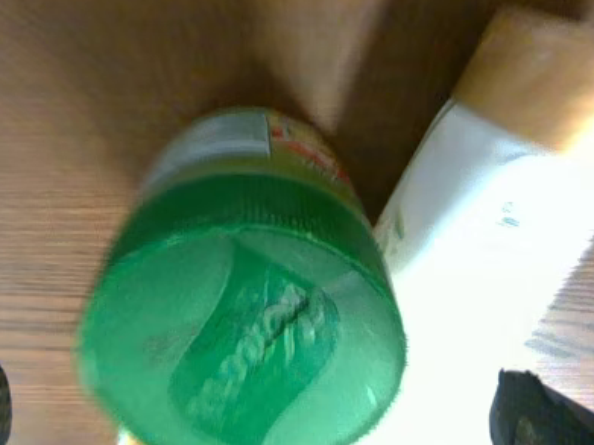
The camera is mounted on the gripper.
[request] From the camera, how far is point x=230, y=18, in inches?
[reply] ~5.6 in.
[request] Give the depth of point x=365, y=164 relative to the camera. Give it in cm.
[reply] ~16.6 cm.
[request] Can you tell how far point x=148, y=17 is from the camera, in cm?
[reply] ~14.1 cm.
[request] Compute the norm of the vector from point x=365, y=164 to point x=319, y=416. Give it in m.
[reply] ~0.091 m.
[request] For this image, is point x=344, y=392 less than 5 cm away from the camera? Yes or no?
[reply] No.
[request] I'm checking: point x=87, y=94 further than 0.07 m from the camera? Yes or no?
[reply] Yes.
